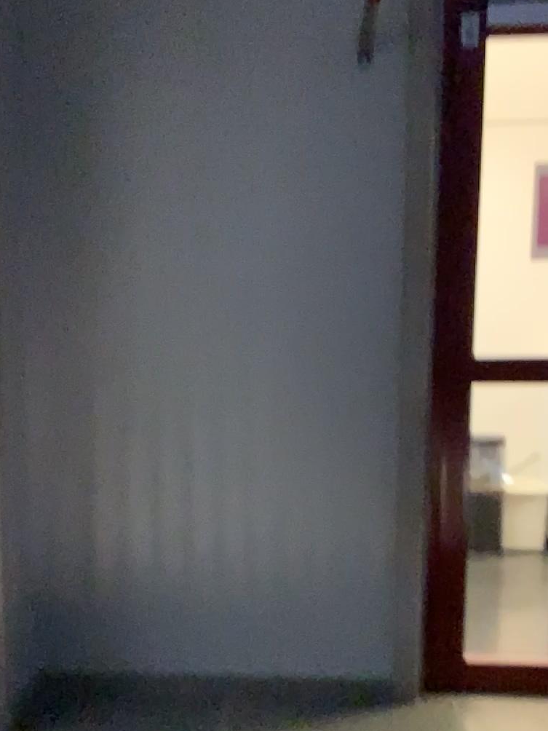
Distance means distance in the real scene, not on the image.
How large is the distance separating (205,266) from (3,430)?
33.1 inches

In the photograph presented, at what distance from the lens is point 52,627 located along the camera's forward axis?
150 inches

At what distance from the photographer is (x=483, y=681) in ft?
12.6

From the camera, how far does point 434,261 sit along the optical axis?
3.75m

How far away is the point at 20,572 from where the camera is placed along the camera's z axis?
381cm

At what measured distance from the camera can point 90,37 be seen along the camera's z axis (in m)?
3.67

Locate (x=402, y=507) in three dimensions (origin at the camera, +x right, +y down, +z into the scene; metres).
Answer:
(0.41, 0.45, 3.74)

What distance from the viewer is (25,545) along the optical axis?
12.5ft

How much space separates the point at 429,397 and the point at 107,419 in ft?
3.38

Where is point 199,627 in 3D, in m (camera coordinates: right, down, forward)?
(-0.24, 0.86, 3.79)

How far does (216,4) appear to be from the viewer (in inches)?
143

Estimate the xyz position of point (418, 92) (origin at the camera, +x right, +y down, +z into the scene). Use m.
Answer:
(0.43, -0.82, 3.67)

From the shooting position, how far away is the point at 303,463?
373cm

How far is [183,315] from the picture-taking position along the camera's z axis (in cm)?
372
